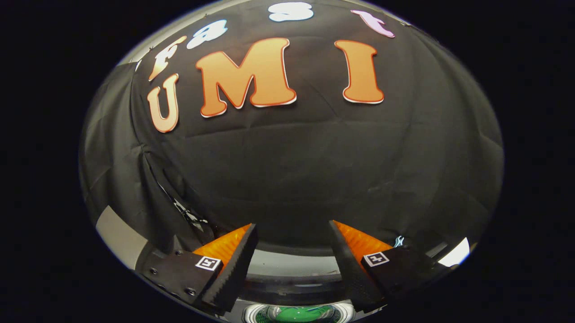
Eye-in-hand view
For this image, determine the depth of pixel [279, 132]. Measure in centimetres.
51.0cm

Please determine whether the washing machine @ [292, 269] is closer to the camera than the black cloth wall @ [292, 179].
no

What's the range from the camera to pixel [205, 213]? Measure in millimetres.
922mm

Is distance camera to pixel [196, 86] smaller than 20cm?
no

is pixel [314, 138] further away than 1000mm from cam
no

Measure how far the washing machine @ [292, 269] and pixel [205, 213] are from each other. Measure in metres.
0.849m

